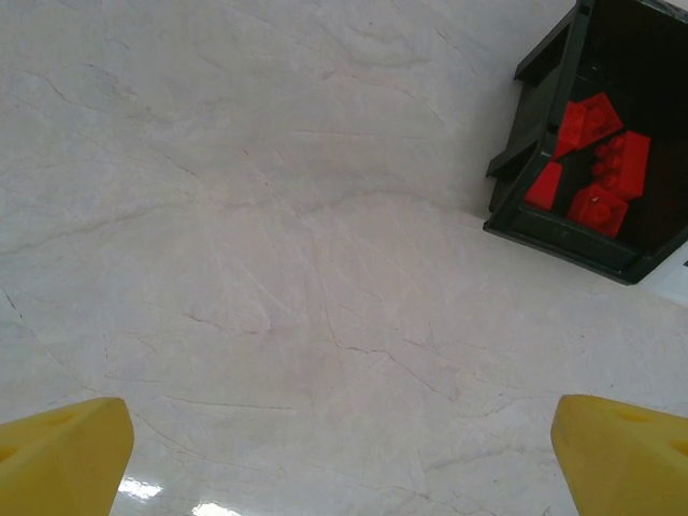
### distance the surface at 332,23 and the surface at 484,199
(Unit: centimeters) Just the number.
18.4

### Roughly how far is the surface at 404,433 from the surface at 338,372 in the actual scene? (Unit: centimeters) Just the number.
6.3

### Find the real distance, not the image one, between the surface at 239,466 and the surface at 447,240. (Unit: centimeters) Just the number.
21.5

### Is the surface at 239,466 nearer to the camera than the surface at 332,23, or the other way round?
surface at 239,466

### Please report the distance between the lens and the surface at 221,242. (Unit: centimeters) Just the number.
29.5

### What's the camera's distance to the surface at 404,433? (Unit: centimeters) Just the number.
29.3

